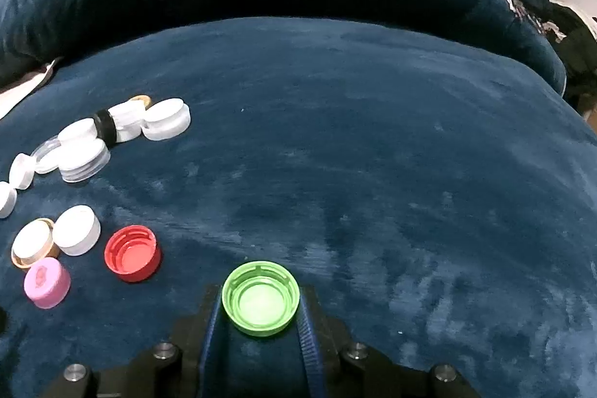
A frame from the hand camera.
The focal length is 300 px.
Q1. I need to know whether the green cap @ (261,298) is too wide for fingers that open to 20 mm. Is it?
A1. Yes

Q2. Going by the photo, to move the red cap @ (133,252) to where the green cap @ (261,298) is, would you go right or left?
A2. Right

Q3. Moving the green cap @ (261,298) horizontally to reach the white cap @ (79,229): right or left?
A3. Left

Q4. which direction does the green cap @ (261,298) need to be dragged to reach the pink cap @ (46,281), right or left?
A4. Left

